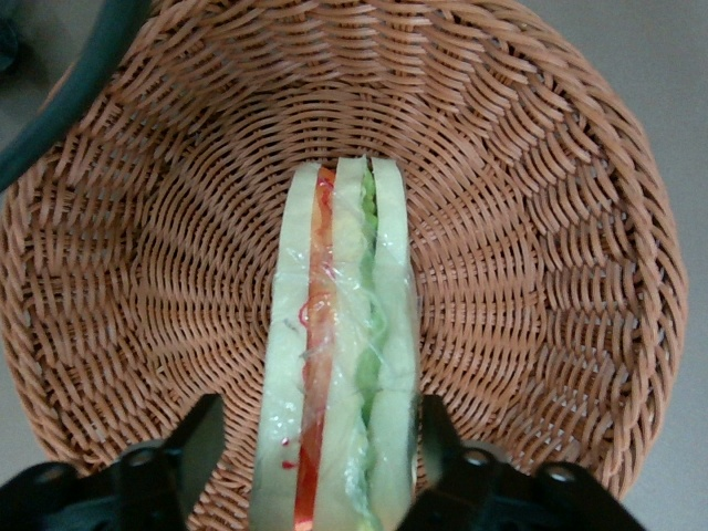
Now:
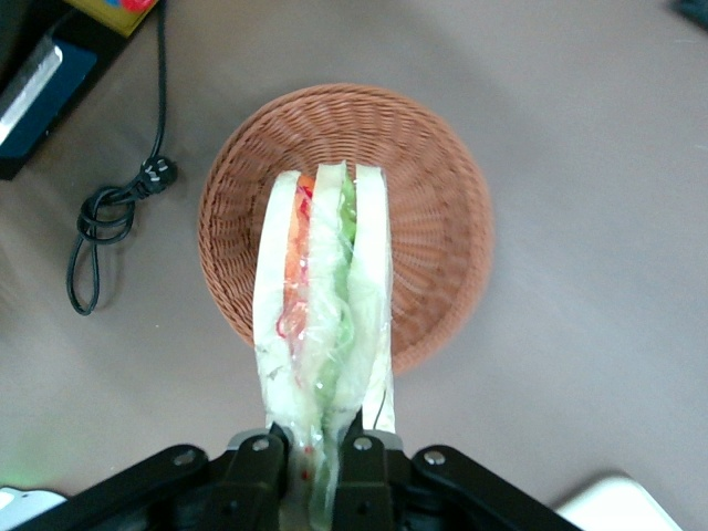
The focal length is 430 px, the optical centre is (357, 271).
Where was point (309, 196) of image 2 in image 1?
moved
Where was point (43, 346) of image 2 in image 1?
out of view
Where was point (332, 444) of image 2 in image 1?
moved
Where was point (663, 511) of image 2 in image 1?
out of view
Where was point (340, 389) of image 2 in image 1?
moved
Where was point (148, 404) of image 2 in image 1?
out of view
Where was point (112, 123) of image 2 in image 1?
out of view
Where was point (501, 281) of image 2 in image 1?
hidden
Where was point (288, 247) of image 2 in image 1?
moved
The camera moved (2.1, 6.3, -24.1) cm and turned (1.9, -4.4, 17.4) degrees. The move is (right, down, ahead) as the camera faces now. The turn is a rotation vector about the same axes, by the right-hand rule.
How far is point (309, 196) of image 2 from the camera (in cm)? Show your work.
In image 1: it moved, so can't triangulate
Depth ≈ 16.9 cm
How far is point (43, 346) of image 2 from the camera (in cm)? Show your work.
In image 1: out of view, so can't triangulate
Depth ≈ 55.4 cm
